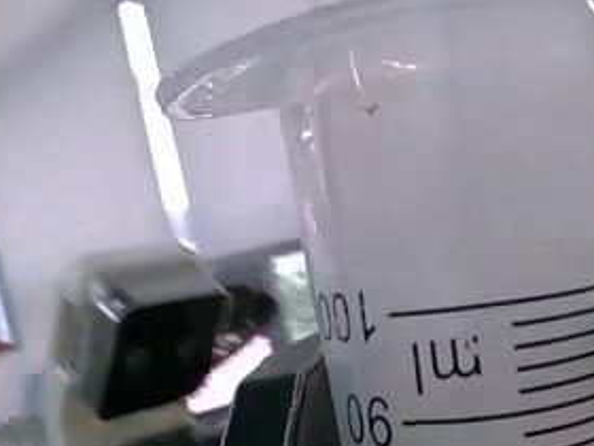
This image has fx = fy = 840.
**Question:** ok so the spot at pixel column 62, row 311 and the spot at pixel column 304, row 440, which one is further away from the camera in this shot
**Answer:** spot at pixel column 62, row 311

**Question:** Could you estimate how far the spot at pixel column 539, row 241 is from the camera in cm?
**Answer:** 7.5

**Question:** If I drew a straight line from the spot at pixel column 315, row 45 to the spot at pixel column 62, row 311, how long would it be in cm?
**Answer:** 17.2

**Question:** Checking: how far is the spot at pixel column 393, row 355 from my camera right now in cm?
**Answer:** 7.9

**Question:** Measure how far the spot at pixel column 393, row 355 and the spot at pixel column 427, row 285 are from each other. (in cm)
**Answer:** 0.8

**Question:** Let me check the distance from the spot at pixel column 382, row 430 to the spot at pixel column 304, row 440. (in cm)
**Answer:** 0.8

